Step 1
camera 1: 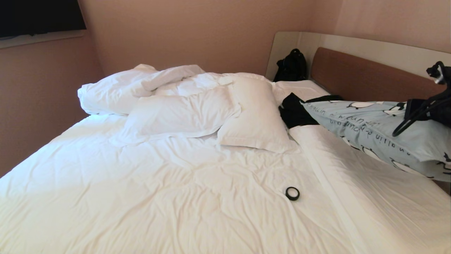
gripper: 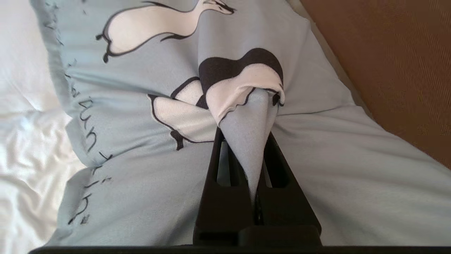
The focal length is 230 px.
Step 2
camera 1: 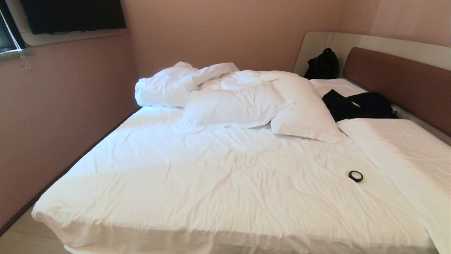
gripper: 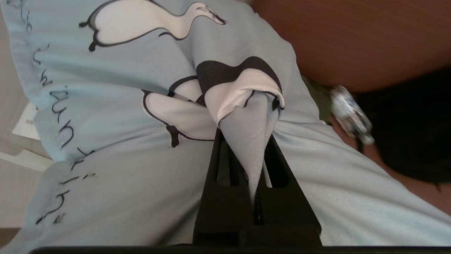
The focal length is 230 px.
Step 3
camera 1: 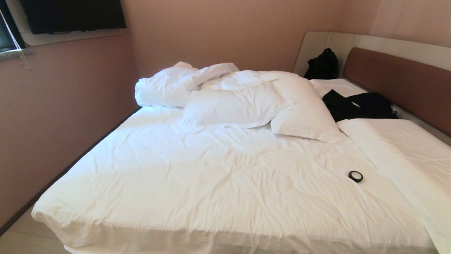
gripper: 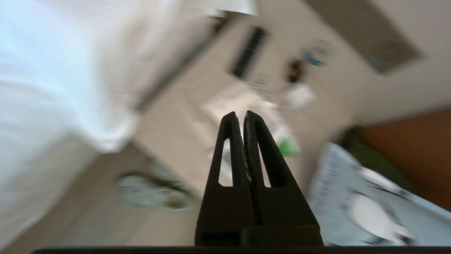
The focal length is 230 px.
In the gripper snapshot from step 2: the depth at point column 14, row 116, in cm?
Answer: about 42.6 cm
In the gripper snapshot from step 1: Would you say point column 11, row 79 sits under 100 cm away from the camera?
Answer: yes
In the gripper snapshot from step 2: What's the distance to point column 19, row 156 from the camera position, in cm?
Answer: about 41.1 cm
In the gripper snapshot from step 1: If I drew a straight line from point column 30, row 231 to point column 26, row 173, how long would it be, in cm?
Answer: about 13.5 cm
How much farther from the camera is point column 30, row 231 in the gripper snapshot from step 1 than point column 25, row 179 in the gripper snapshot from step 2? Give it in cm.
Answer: 6.5 cm
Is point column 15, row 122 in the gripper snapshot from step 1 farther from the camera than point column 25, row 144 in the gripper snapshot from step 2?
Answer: yes
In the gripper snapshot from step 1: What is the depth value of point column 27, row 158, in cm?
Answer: about 54.1 cm
